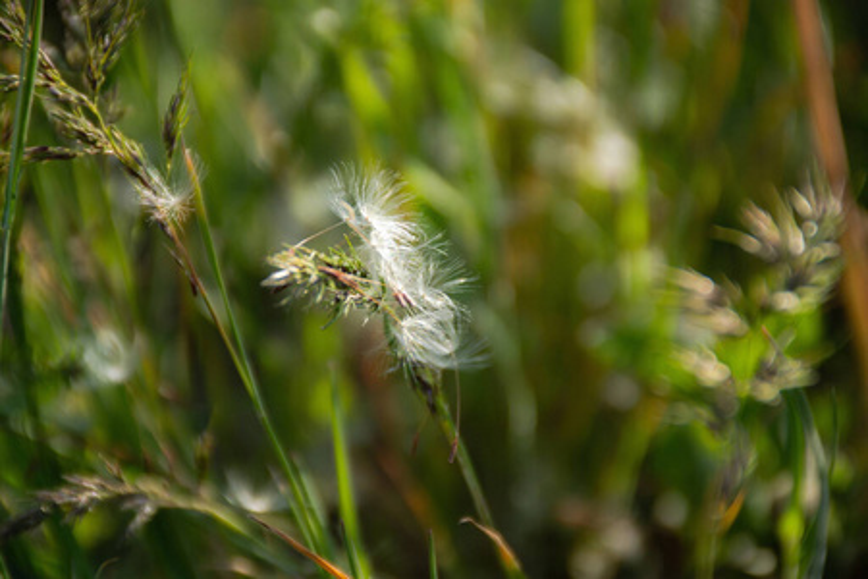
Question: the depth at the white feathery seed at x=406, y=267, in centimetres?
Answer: 17.0 cm

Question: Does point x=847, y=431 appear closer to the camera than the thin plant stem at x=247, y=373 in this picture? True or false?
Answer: false

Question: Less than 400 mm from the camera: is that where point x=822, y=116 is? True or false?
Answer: true

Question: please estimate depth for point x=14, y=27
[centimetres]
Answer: 16.7 cm

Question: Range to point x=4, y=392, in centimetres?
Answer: 20.6 cm

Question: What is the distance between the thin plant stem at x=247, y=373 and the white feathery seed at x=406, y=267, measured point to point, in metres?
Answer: 0.025 m

